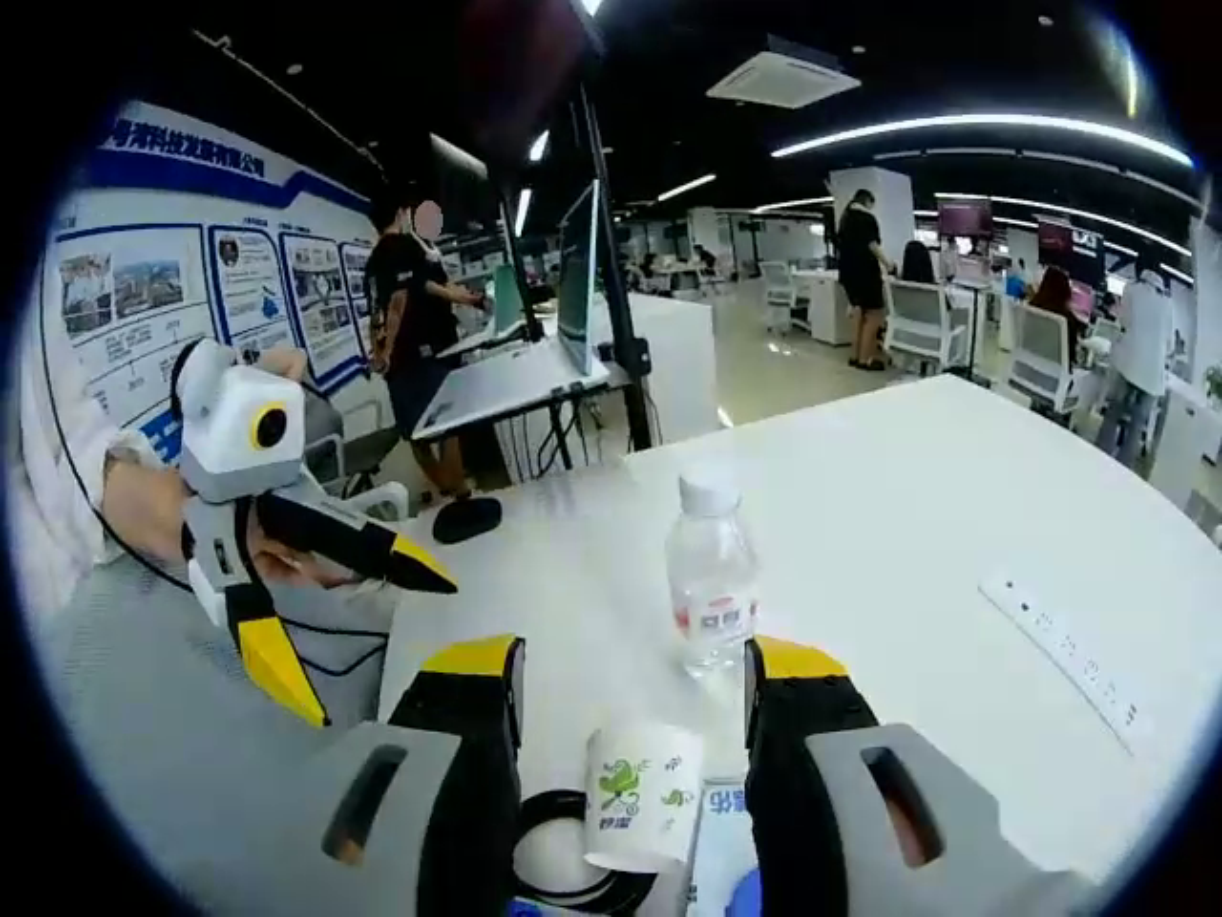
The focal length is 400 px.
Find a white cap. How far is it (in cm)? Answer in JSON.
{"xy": [707, 488], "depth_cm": 20.0}
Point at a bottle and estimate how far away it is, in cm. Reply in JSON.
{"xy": [711, 554], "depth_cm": 21.5}
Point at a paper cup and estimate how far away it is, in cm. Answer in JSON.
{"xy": [642, 765], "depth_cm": 16.4}
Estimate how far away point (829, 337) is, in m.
3.653
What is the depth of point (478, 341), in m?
1.373
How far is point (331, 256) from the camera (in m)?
2.221
